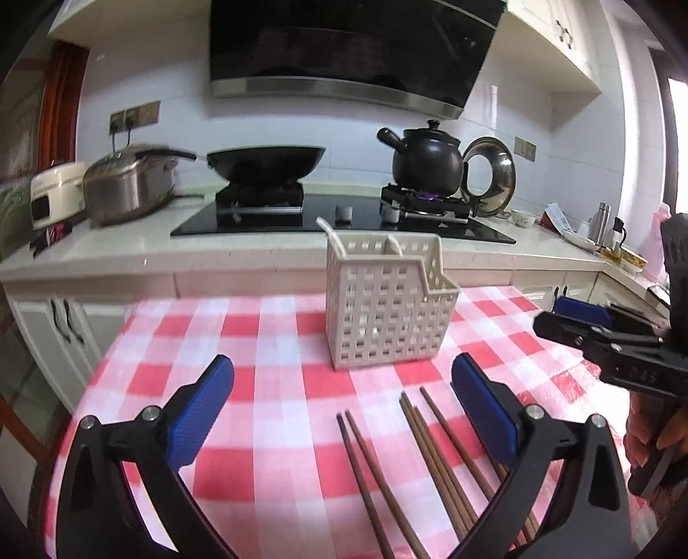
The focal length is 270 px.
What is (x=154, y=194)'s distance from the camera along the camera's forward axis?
585 mm

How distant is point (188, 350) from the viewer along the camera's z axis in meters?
0.307

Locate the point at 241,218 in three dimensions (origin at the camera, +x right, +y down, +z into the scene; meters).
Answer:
(-0.217, -0.138, 0.529)

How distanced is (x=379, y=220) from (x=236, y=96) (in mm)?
706

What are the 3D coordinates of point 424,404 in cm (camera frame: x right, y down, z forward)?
(9.1, 13.5, 26.4)

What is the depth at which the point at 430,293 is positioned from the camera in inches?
10.80

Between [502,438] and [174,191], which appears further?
[174,191]

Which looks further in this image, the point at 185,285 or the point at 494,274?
the point at 494,274

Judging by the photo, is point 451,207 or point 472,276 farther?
point 451,207

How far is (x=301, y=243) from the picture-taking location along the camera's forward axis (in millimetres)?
425

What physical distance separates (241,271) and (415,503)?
0.400 metres

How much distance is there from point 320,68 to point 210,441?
36.69 inches

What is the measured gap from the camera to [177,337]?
1.069 ft

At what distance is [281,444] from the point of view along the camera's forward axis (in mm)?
210

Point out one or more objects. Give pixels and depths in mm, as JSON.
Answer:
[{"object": "cream perforated utensil basket", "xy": [387, 310], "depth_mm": 276}, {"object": "red-and-white checked tablecloth", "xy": [280, 344], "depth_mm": 343}]

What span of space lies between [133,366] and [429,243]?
0.431 metres

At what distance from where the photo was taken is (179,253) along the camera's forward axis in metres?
0.369

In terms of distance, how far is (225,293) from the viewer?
1.422 feet
